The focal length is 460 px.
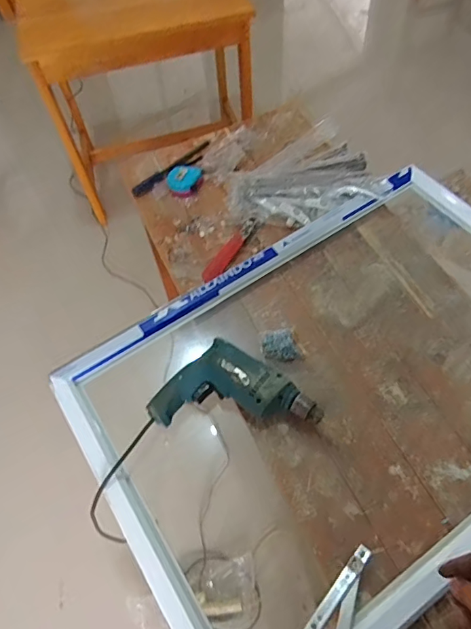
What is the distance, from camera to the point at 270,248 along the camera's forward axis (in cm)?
86.8

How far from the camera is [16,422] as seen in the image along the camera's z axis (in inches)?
75.34

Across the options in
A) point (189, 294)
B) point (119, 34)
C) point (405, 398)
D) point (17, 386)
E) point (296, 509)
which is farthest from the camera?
point (17, 386)

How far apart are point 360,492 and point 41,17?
1.476 meters

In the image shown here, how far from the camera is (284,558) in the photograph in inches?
46.17

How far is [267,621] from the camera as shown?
113.0cm

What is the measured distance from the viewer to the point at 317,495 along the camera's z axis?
26.75 inches

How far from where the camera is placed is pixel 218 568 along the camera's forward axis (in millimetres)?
1214

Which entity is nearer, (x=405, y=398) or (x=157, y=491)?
(x=405, y=398)

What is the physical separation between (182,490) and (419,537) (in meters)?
0.849

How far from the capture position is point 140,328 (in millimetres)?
800

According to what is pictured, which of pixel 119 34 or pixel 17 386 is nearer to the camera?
pixel 119 34

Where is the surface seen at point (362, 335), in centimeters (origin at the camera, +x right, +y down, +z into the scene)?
(22.2, 3.7, 80.2)

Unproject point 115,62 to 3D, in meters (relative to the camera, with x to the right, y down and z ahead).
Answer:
(-0.351, -0.733, 1.334)

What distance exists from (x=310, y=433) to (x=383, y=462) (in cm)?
11.6

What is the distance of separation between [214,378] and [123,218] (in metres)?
1.270

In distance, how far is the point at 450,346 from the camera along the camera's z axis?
0.786m

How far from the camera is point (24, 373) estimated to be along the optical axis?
198.4cm

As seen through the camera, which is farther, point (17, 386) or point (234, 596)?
point (17, 386)

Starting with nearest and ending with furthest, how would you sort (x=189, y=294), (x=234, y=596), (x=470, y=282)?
(x=189, y=294) → (x=234, y=596) → (x=470, y=282)

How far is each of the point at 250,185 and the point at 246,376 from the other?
0.443 metres

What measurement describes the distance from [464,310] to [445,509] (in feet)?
1.133

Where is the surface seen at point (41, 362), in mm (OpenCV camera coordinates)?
(-849, 209, 1998)
